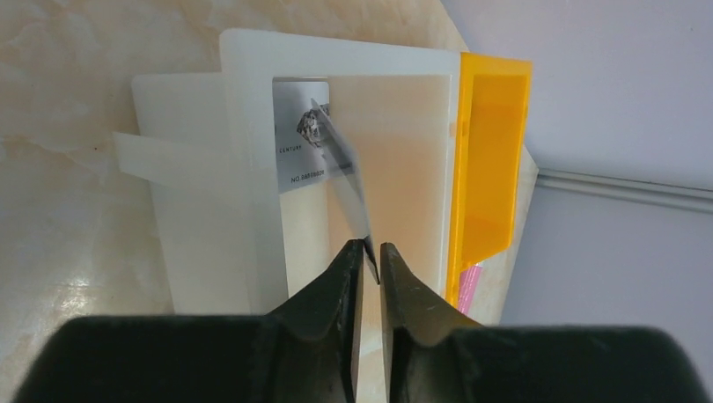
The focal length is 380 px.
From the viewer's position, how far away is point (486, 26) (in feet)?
1.071

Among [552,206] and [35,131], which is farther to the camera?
[552,206]

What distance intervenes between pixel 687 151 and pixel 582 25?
27.9 cm

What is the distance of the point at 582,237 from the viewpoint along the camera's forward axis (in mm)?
642

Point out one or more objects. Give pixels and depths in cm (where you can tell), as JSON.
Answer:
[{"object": "card", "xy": [347, 178]}, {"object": "white bin", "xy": [245, 97], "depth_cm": 8.9}]

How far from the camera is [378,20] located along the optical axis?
242mm

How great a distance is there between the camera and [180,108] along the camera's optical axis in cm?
12.1

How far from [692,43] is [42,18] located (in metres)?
0.381

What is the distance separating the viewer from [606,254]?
61.7 centimetres

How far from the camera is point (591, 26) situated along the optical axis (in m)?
0.286

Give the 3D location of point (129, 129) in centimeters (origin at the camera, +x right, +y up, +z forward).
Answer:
(-8.5, 2.7, 14.4)

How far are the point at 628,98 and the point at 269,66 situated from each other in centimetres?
40.8

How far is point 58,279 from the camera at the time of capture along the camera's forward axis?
13.6cm

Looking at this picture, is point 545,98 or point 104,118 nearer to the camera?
point 104,118

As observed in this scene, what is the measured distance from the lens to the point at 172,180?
128mm

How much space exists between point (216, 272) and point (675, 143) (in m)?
0.523

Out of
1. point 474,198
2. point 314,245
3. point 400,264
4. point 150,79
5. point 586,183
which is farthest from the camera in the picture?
point 586,183

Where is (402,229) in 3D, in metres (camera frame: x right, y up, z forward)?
(0.026, -0.015, 0.209)
